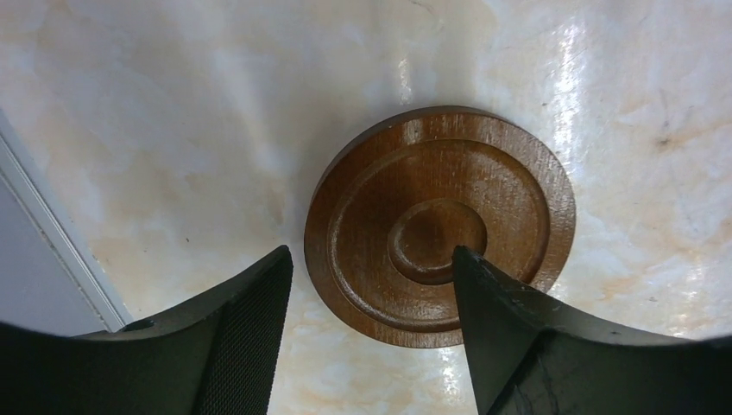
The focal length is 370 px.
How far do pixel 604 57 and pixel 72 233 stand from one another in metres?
0.22

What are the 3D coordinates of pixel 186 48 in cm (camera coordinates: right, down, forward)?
(-6.2, -5.3, 12.4)

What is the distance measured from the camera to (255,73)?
0.13 meters

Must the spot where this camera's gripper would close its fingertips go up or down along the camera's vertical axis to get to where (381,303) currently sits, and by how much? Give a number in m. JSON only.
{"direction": "down", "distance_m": 0.023}

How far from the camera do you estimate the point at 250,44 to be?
12.4cm

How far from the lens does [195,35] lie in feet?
0.40

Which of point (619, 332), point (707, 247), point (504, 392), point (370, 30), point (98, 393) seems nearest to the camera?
point (98, 393)

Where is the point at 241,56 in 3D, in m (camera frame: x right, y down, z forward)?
(-0.044, -0.051, 0.126)

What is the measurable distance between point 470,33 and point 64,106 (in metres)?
0.14

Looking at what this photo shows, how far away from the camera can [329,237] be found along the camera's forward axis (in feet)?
0.49

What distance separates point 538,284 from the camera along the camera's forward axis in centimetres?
16.2

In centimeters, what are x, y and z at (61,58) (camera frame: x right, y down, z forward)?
(-10.4, -5.0, 12.3)

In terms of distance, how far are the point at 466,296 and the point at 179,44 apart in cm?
12.8

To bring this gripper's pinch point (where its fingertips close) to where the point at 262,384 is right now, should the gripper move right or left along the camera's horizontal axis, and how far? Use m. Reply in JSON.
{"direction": "left", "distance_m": 0.032}

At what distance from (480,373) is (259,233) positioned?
100 mm

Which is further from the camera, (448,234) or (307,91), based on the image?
(448,234)

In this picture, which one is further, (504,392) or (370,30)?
(370,30)

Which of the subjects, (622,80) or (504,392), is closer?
(504,392)

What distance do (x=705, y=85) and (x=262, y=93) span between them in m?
0.16

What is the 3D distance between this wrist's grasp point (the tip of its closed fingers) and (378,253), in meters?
0.005

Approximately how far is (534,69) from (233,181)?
4.70 inches

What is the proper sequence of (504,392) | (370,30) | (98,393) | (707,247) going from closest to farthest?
(98,393) < (504,392) < (370,30) < (707,247)

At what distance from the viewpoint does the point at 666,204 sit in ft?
0.52

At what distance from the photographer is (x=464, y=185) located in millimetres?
143

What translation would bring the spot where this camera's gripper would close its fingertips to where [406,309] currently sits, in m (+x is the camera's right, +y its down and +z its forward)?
(0.015, 0.026, 0.016)

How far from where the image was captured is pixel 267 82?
0.13 m

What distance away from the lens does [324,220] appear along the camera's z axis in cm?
14.6
